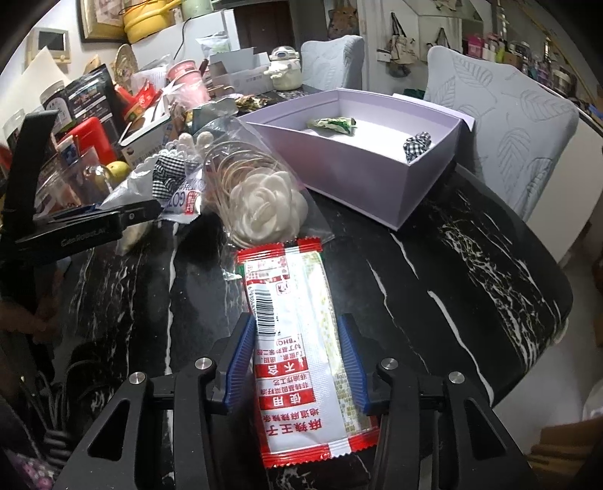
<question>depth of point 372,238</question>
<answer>17 centimetres.</answer>
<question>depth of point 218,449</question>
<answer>9 centimetres.</answer>
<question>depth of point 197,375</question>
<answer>7 centimetres.</answer>
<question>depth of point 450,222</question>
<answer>18 centimetres.</answer>
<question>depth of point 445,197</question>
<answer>20 centimetres.</answer>
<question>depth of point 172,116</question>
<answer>37 centimetres.</answer>
